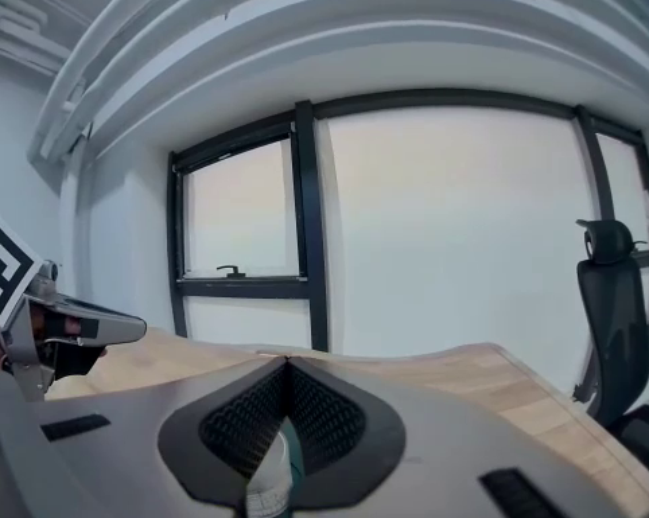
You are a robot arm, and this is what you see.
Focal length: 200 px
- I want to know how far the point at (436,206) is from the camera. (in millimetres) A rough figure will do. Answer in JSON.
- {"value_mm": 817}
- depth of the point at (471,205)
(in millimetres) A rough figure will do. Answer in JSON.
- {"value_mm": 788}
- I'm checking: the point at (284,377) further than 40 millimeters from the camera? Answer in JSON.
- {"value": true}
